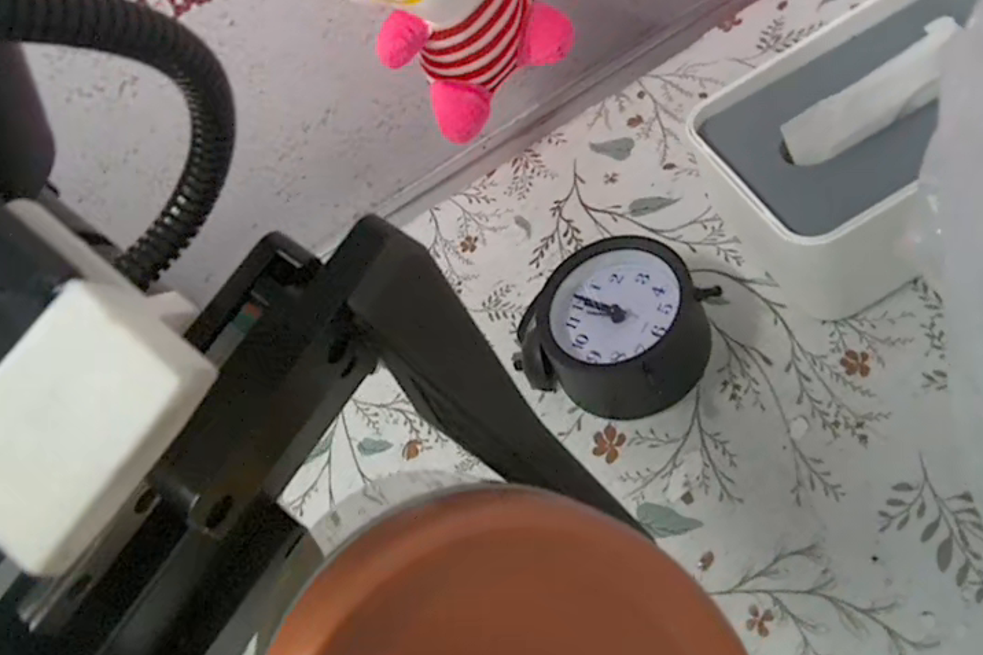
measured depth of the clock near 615,330:
0.483m
the clock near 615,330 physical width:
0.095m
camera depth of the tissue box near 817,221:
0.446m
3D dist the clock near 615,330 to the tissue box near 817,221:
0.111m
